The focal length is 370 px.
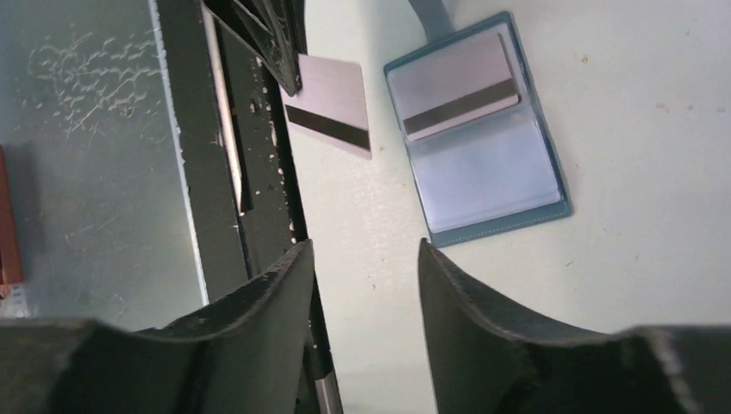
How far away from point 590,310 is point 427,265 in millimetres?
199

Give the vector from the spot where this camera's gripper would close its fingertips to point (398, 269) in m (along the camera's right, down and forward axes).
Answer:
(0.027, 0.036, 0.166)

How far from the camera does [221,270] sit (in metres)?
0.381

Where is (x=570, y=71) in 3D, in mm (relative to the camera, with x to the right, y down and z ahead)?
(143, -97, 262)

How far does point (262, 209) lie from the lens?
36.4 cm

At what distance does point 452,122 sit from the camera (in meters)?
0.283

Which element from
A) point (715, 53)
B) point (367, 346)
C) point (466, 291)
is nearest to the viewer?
point (466, 291)

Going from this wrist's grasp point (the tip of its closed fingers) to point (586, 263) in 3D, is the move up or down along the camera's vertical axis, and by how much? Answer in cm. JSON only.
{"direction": "down", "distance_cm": 2.3}

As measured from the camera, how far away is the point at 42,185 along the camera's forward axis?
1.626ft

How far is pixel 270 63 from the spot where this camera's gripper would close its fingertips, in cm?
14.6

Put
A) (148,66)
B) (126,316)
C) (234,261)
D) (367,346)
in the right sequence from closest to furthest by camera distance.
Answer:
1. (367,346)
2. (234,261)
3. (148,66)
4. (126,316)

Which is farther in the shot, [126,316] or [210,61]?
[126,316]

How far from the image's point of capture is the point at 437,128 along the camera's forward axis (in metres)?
0.287

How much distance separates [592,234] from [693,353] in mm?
264

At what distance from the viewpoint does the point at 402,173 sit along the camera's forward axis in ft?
1.022

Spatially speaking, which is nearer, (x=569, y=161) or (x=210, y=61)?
(x=569, y=161)

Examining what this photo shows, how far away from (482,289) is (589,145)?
0.215m

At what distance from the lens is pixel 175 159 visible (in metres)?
0.401

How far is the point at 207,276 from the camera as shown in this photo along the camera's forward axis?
1.275 feet

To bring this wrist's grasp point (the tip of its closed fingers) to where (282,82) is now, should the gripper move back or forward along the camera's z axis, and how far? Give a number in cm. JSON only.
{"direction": "forward", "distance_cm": 8.2}

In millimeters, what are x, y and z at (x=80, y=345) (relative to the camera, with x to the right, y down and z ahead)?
(-26, 12, 33)

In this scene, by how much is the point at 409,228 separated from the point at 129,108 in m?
0.357

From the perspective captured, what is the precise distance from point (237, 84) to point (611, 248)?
356 mm

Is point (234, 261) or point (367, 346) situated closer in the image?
point (367, 346)

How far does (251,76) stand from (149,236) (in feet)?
0.717

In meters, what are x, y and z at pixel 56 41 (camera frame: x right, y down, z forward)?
(-0.403, -0.213, 0.475)

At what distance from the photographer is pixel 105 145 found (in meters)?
0.445
